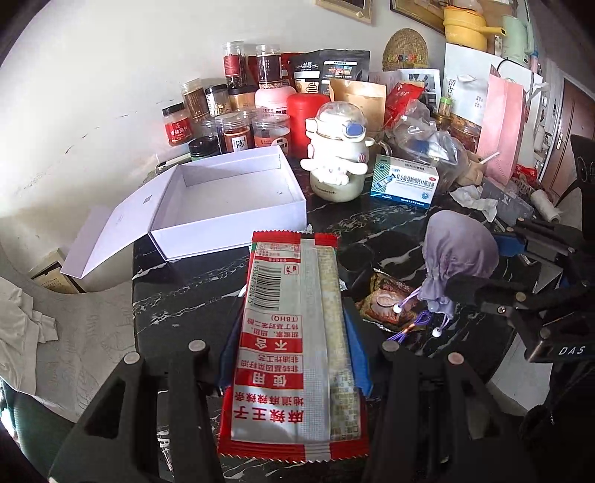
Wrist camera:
> Where along the depth axis is the box @ (231, 200), counting from the camera in m?
0.414
> Which one is more distant from the lens: the point at (219, 347) or the point at (130, 336)?
point at (130, 336)
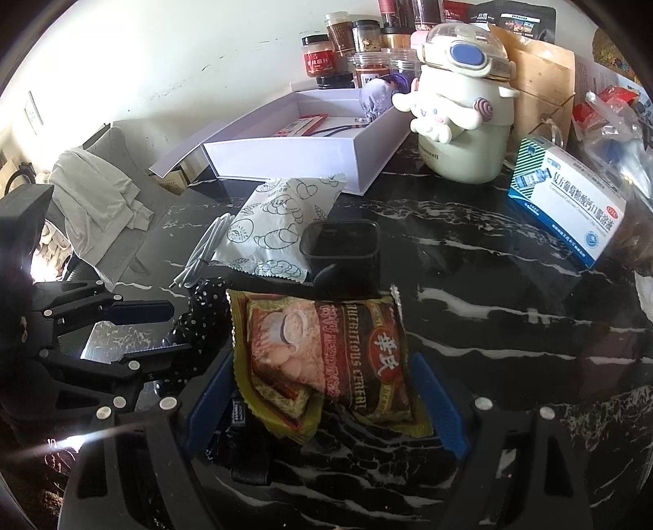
> Where along the depth axis is the point at (445, 197), counting from the camera in m?
0.213
> Which one is more distant from the lens: the small black tub @ (341, 249) or the point at (172, 319)?
point at (172, 319)
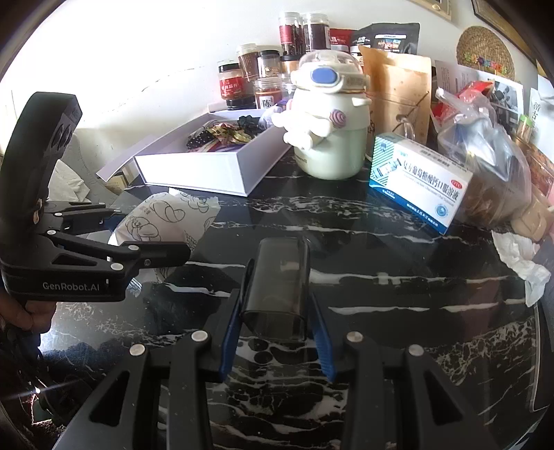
> Where along the depth axis is the dark translucent rectangular case @ (278, 287), counting from the camera in m?
0.095
> Which one is more distant from the lens: the point at (291, 85) or the point at (419, 113)?
point at (291, 85)
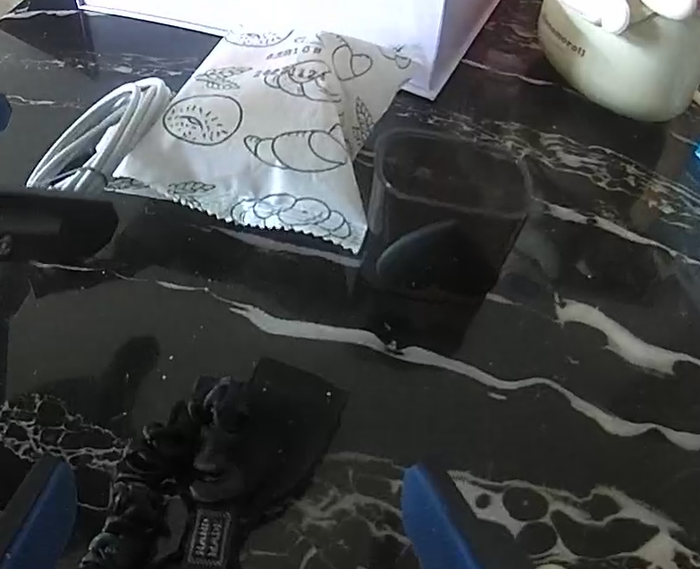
> Where along the depth axis is the small dark cup @ (448, 227), counting from the camera in m?
0.145
> Which one is more distant from the lens: the point at (596, 326) or the black scrunchie @ (171, 505)?
point at (596, 326)
